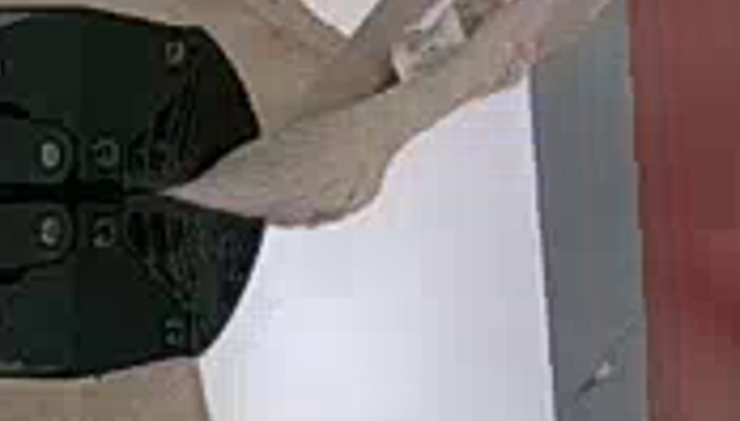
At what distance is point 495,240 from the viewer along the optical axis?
571 millimetres

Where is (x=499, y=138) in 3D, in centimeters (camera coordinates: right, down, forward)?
(8.0, -4.4, 55.9)

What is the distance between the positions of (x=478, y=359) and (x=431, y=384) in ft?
0.14

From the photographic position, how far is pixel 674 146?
8.796 feet

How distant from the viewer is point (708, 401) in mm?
3117

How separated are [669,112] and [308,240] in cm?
236.6

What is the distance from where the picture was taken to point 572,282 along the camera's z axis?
7.835ft

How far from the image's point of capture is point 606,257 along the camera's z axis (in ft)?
8.18

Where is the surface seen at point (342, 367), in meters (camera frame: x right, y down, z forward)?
(-0.011, 0.082, 0.498)

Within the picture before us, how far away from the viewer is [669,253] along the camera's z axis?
9.116 feet

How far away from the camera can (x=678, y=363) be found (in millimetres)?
2911

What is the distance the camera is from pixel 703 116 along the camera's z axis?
9.092 feet
